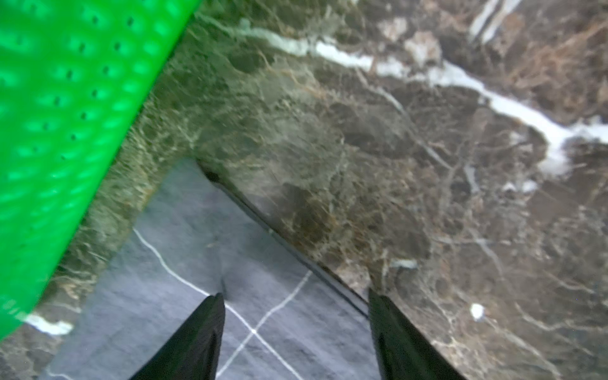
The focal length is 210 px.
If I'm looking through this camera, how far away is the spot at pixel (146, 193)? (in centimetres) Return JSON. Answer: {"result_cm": 10.2}
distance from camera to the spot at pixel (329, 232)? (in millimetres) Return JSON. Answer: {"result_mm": 96}
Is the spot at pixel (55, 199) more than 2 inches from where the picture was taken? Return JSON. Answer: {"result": true}
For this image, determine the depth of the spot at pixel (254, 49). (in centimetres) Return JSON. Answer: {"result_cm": 9.0}
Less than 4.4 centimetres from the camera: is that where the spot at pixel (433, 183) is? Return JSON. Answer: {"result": false}
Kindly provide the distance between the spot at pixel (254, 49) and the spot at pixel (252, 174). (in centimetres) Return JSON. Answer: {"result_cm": 5.0}
